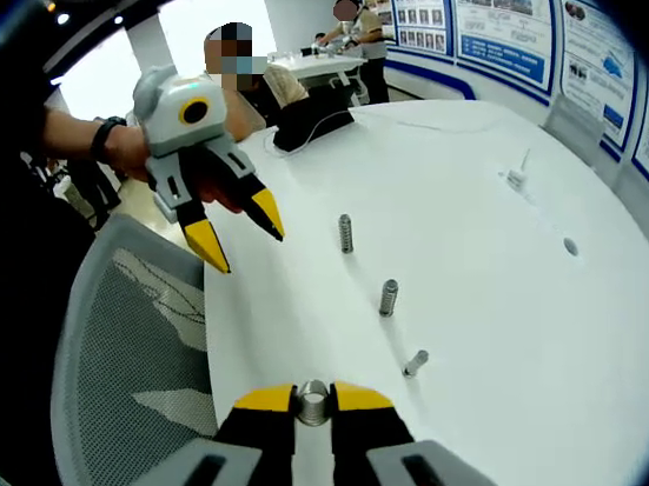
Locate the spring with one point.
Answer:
(310, 401)

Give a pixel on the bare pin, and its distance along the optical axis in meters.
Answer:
[415, 360], 0.179 meters

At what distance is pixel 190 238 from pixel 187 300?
0.639ft

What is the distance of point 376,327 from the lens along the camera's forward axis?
0.837 feet

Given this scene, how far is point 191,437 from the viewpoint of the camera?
0.626ft

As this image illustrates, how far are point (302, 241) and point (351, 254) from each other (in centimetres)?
7.5

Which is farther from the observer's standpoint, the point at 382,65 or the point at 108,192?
the point at 108,192

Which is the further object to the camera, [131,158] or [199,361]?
[199,361]

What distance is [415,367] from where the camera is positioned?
186 millimetres

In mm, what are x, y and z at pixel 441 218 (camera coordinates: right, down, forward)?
(179, -41, 351)

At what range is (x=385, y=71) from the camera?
3143mm

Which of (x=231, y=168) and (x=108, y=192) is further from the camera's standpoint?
(x=108, y=192)

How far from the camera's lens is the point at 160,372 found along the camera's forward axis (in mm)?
222

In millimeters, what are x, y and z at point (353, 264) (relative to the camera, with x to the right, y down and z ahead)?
(38, 27, 316)

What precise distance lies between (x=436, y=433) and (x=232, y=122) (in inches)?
31.03

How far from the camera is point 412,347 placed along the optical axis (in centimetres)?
23.4

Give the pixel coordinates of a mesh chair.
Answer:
(127, 366)

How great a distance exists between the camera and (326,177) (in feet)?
1.497

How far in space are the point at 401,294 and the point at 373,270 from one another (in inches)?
1.87

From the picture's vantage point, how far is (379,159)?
0.479 meters
